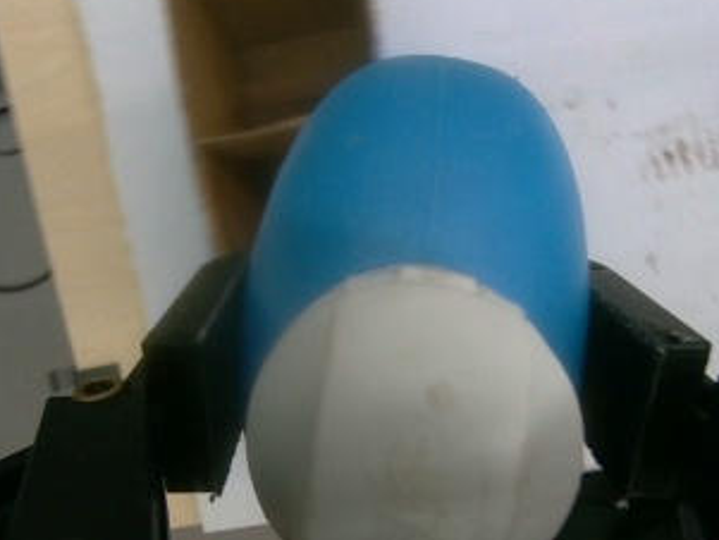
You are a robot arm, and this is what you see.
[request] Which one's nearer, the spot at pixel x=650, y=464 or the spot at pixel x=72, y=113?
[reply] the spot at pixel x=650, y=464
[request] Estimate how far the spot at pixel x=41, y=273 lies from the spot at pixel x=576, y=139 in the physical scene. In inches, please. A rough figure will do.
[reply] 43 in
[request] Of the two, the spot at pixel x=665, y=414 and the spot at pixel x=177, y=94, which one is farther back?
[reply] the spot at pixel x=177, y=94
[request] For this image, is the camera closer to the spot at pixel x=576, y=139 or not, when compared with the spot at pixel x=41, y=273?
[reply] yes
[request] Under 30 in from the camera, the spot at pixel x=139, y=338?
[reply] yes
